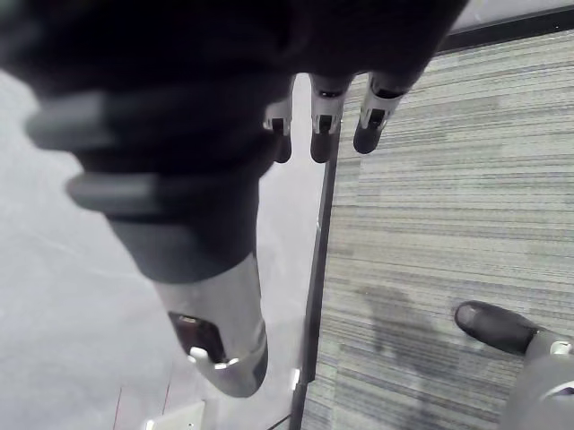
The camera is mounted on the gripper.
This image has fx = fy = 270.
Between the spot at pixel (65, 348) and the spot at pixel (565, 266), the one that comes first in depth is the spot at pixel (65, 348).
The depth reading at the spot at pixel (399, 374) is 561 mm.
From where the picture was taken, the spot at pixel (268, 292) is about 505 mm away.
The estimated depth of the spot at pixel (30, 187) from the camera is 209 mm.
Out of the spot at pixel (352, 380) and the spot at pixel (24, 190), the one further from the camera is the spot at pixel (352, 380).
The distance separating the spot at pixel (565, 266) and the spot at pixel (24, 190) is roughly 769 mm.
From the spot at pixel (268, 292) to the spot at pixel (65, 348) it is 319 mm.
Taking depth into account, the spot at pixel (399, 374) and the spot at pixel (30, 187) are 660 mm apart.
